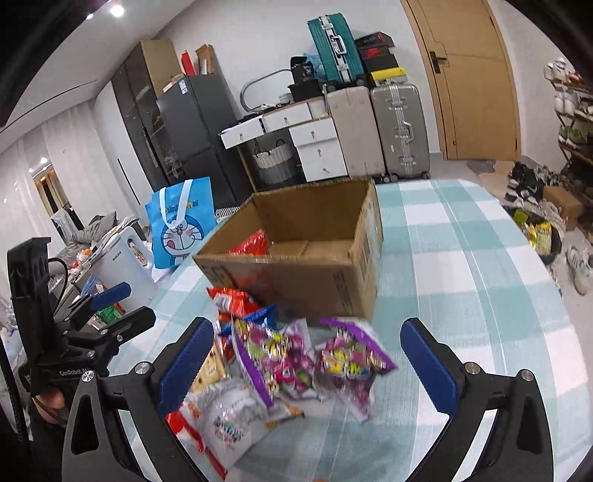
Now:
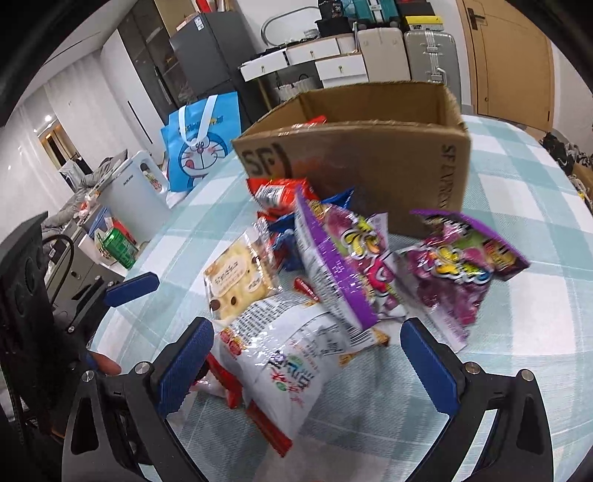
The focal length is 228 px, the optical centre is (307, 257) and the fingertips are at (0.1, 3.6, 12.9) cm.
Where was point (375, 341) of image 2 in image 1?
[290, 414]
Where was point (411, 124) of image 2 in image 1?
[313, 254]
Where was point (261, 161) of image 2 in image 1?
[215, 274]
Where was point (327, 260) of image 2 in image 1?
[246, 365]
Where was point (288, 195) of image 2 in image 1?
[234, 304]
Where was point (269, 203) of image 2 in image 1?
[222, 308]
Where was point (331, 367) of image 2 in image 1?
[258, 429]
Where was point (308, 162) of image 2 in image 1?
[246, 280]
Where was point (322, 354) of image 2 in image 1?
[250, 421]
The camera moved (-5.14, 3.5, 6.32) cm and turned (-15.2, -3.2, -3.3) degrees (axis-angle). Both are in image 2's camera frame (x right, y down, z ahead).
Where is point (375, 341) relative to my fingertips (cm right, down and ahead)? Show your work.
Same point in image 1: (290, 414)
Lens distortion: too large to triangulate
Depth by eye ≈ 12.4 cm
Right of the camera ≈ 4.1 cm
Down from the camera ≈ 5.0 cm
Offset = (right, down, depth) - fingertips = (4.1, 5.0, 12.4) - (0.1, 3.6, 12.9) = (4.0, 1.4, -0.5) cm
Would closing now pinch that exact spot? maybe
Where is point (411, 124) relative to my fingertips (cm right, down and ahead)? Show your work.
Same point in image 1: (313, 254)
Lens distortion: too large to triangulate
Depth by eye ≈ 11.1 cm
Right of the camera ≈ 6.4 cm
Down from the camera ≈ -8.1 cm
Offset = (right, down, depth) - fingertips = (6.4, -8.1, 11.1) - (0.1, 3.6, 12.9) = (6.3, -11.7, -1.8) cm
Would closing now pinch that exact spot? no
